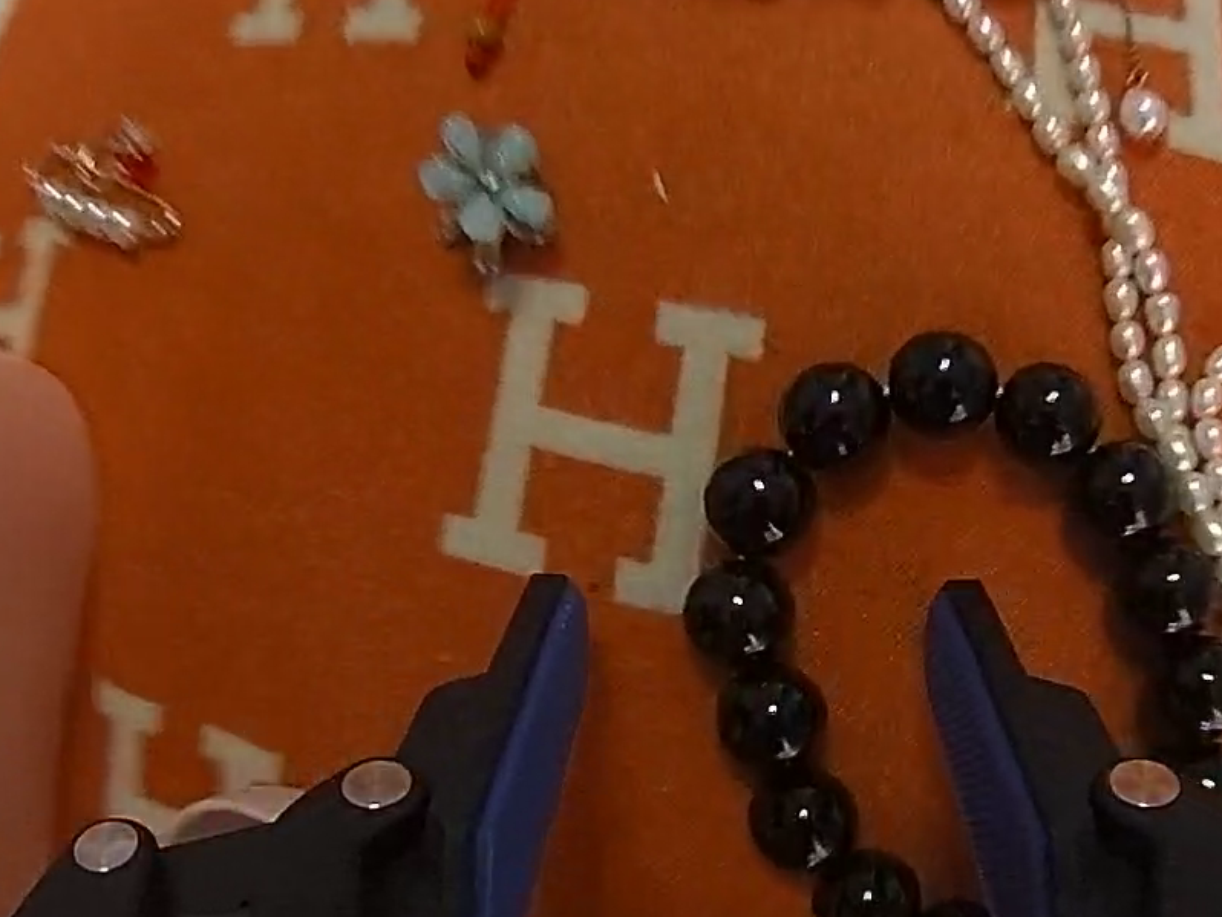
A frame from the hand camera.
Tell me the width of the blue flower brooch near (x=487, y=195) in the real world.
19 millimeters.
